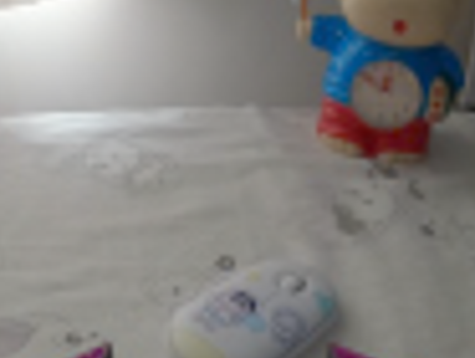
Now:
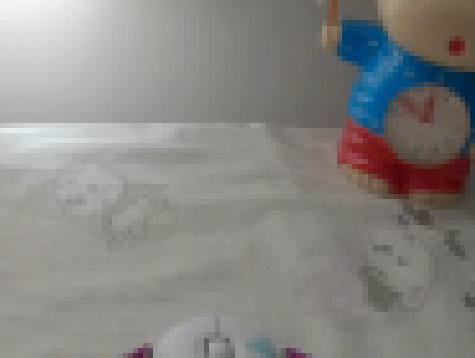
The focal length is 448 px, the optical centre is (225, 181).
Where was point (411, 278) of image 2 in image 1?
[374, 213]
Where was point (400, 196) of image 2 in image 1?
[370, 157]
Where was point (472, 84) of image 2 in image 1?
[422, 59]
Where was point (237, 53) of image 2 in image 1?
[232, 53]
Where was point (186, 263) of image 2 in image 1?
[192, 204]
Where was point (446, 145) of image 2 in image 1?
[405, 111]
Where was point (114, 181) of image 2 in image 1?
[132, 151]
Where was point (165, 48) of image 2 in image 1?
[169, 51]
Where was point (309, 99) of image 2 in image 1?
[298, 92]
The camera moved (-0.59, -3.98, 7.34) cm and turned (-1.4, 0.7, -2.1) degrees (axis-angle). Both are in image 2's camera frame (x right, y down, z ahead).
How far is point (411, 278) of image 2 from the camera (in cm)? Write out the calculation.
Same point in image 1: (374, 213)
Lens distortion: too large to triangulate
Depth by eye ≈ 26.2 cm
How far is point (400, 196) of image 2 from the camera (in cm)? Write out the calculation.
Same point in image 1: (370, 157)
Lens distortion: too large to triangulate
Depth by eye ≈ 33.4 cm
